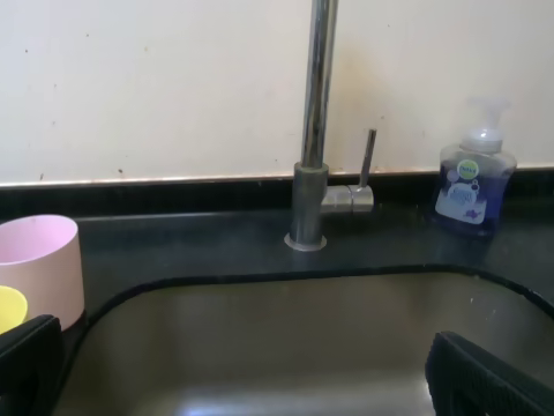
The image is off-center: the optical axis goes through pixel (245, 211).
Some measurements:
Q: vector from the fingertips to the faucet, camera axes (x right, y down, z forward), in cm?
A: (8.0, -4.9, 30.6)
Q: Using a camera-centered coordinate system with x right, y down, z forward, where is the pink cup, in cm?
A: (-18.9, 3.1, 31.6)
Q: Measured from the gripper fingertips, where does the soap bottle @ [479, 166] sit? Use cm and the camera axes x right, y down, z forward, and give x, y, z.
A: (27.6, -8.7, 34.5)
